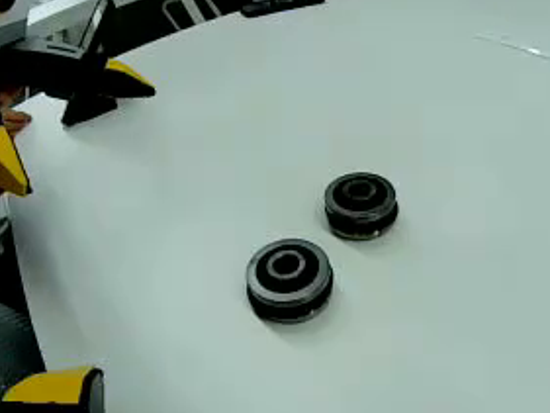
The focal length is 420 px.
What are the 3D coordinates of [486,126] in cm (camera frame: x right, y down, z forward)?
(17.2, -6.5, 30.3)

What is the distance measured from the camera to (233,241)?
0.817 feet

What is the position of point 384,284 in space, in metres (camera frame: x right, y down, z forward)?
(0.055, 0.041, 0.205)

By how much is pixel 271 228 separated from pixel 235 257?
0.030m

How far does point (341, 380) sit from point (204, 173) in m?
0.192

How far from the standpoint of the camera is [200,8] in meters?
2.110

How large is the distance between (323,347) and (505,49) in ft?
1.471

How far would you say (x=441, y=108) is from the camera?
335 mm

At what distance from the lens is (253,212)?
268 millimetres

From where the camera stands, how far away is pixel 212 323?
205 millimetres

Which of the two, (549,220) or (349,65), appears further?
(349,65)

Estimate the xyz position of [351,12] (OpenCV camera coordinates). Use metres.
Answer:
(0.120, -0.321, 0.626)

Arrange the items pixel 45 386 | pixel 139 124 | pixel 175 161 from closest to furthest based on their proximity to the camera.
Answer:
1. pixel 45 386
2. pixel 175 161
3. pixel 139 124

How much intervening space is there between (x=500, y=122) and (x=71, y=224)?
0.354 meters

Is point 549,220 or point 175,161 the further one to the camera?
point 175,161

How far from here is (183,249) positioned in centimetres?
25.2

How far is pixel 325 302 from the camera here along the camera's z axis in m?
0.200

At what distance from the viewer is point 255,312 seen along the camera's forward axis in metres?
0.207

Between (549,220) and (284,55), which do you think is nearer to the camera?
(549,220)

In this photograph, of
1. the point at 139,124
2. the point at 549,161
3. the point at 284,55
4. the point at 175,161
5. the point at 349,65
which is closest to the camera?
the point at 549,161

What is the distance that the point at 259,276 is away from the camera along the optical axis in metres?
0.200

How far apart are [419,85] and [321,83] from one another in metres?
0.099

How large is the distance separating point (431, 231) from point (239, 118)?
0.699ft
